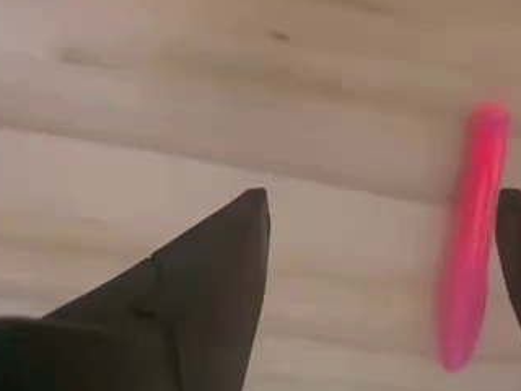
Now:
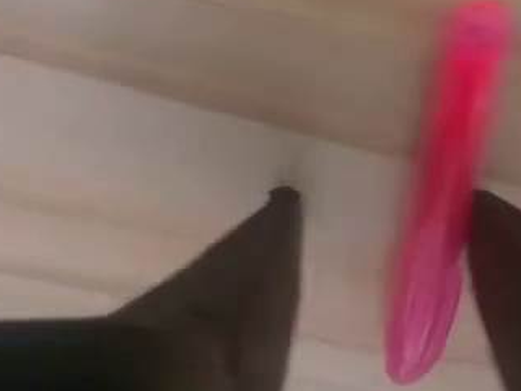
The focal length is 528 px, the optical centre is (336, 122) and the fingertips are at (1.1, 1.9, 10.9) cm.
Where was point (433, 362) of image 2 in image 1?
[473, 352]
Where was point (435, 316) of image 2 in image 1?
[473, 319]
